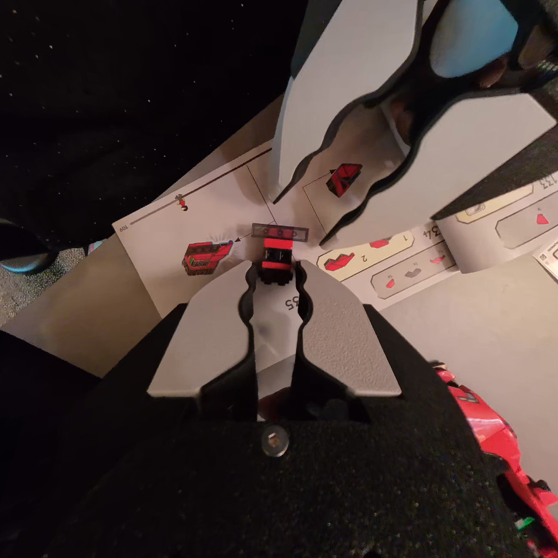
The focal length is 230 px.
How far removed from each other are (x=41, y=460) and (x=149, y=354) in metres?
0.137

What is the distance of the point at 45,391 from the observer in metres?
0.136

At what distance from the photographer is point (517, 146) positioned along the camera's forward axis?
0.244 feet

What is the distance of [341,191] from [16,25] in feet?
0.558

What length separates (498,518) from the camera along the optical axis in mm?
43

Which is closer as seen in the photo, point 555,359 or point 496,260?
point 496,260

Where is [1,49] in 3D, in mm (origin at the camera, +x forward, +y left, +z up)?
(107, 127, 105)

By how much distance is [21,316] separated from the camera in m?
0.152

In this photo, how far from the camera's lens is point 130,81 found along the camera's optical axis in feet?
0.446

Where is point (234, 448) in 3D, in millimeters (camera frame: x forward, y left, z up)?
(49, 9, -35)

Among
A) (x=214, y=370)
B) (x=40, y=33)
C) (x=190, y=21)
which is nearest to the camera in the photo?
(x=214, y=370)

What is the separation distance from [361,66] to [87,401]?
208 mm

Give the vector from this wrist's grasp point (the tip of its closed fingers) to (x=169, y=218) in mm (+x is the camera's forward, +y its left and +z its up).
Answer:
(4, 68, 30)

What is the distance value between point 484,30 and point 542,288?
14.8 centimetres

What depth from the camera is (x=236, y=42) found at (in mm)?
142

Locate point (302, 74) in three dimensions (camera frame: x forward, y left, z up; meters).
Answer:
(0.086, -0.009, 0.075)

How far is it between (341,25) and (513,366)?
0.654 feet

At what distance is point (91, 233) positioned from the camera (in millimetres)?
176

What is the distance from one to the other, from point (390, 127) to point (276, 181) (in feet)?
0.277

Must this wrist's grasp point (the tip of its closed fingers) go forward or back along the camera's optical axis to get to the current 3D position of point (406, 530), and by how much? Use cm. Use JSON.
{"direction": "back", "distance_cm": 10.5}

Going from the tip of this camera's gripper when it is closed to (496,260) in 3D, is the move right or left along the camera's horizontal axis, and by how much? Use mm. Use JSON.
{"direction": "right", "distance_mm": 119}

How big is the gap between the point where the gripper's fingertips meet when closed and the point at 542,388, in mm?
184

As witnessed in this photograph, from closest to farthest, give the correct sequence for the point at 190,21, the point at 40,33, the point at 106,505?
the point at 106,505 < the point at 40,33 < the point at 190,21

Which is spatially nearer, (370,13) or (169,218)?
(370,13)

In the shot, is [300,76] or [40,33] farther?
[40,33]

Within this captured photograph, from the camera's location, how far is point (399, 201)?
0.320ft

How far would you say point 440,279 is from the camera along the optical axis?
14.7cm
